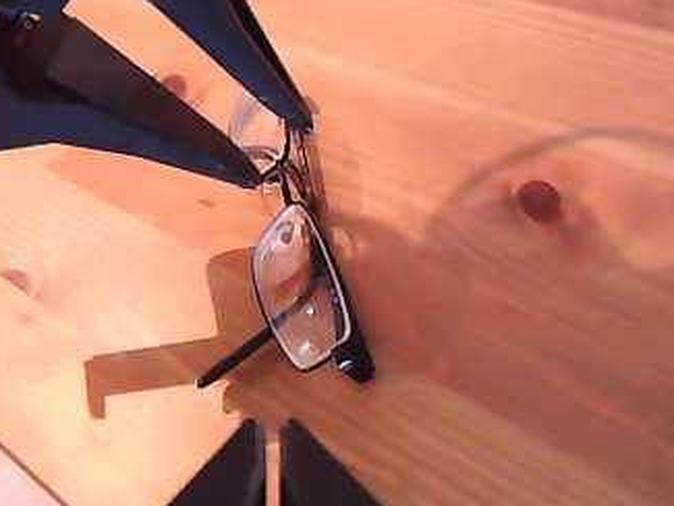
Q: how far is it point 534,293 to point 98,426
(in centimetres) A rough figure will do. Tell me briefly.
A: The straight-line distance between point 534,293 and point 98,426 is 13 centimetres.
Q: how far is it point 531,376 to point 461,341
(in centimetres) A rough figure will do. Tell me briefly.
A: The straight-line distance between point 531,376 and point 461,341 is 2 centimetres.
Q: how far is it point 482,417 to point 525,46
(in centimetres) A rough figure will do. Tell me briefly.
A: The straight-line distance between point 482,417 and point 525,46 is 14 centimetres.
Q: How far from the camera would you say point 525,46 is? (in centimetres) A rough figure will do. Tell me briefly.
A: Along the camera's viewing axis, point 525,46 is 32 centimetres out.
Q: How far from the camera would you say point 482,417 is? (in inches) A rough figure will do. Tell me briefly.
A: In this image, the depth of point 482,417 is roughly 10 inches.
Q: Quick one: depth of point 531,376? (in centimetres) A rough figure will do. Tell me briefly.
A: From the lens, point 531,376 is about 25 centimetres away.
